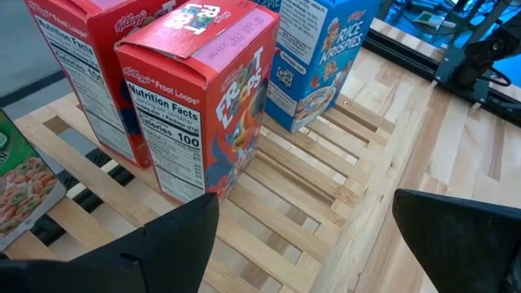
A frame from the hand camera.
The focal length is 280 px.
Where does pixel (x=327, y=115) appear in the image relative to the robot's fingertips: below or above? above
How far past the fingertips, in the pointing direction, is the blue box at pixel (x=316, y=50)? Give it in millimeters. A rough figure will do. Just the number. 108
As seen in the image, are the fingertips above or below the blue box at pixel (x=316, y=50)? below
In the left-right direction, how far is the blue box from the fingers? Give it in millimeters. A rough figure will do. 15 right
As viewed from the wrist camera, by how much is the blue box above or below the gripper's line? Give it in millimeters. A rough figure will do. 57 up
